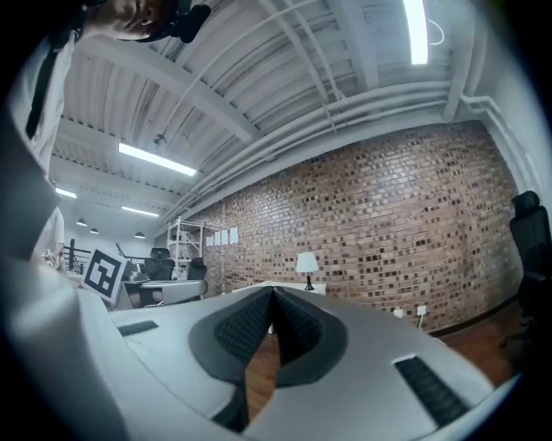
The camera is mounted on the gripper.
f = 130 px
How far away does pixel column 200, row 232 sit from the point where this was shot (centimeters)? 279.3 centimeters
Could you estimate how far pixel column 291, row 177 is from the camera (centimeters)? 172.7 centimeters
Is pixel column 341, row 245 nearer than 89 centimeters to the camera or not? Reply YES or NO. NO
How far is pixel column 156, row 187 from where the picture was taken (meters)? 2.714 meters
